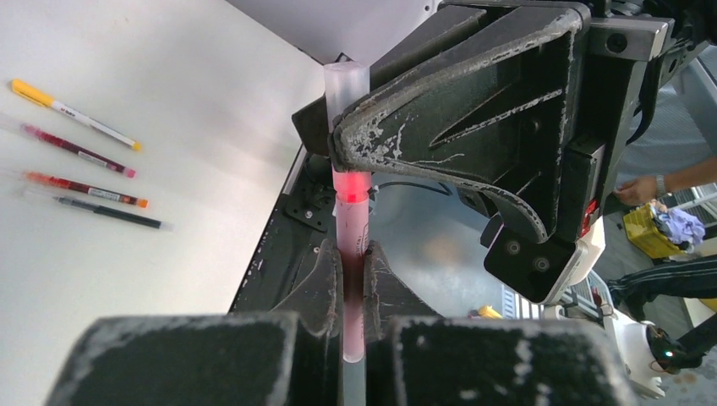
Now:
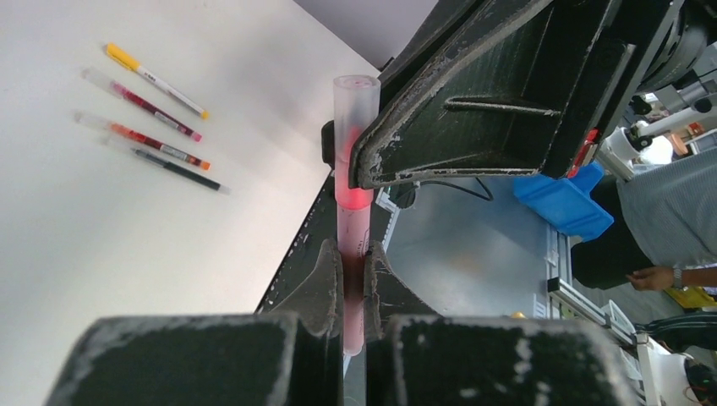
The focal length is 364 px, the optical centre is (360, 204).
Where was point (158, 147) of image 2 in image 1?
[85, 191]
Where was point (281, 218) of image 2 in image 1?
[231, 247]
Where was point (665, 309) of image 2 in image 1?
[636, 262]
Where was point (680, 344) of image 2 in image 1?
[649, 294]
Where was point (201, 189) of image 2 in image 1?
[140, 230]
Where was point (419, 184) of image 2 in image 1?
[378, 188]
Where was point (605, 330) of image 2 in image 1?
[574, 309]
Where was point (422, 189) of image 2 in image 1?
[381, 191]
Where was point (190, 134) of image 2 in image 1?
[122, 170]
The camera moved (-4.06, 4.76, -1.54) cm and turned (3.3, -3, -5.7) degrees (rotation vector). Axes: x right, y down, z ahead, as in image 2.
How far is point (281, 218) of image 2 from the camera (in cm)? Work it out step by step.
Match in image 1: (231, 247)
Lens distortion: small
With the camera's turn undone = (231, 247) rotated by (-3.3, 3, 5.7) degrees = (247, 255)
Disparity in y = 255 - 218 = 37 px
Pixels from centre = 255 - 204 = 51 px
Depth = (focal length * move down - pixels from centre * move ahead) / disparity = (364 * 4.76 - 51 * (-1.54)) / 37 = (1732.64 - (-78.54)) / 37 = 1811.18 / 37 = 49.0 cm
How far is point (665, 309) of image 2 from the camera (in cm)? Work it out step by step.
Match in image 1: (636, 262)
Lens distortion: small
With the camera's turn undone = (636, 262) rotated by (-3.3, 3, 5.7) degrees = (663, 316)
Disparity in y = 316 - 309 = 7 px, too small to triangulate
Estimated depth ~ 288.1 cm
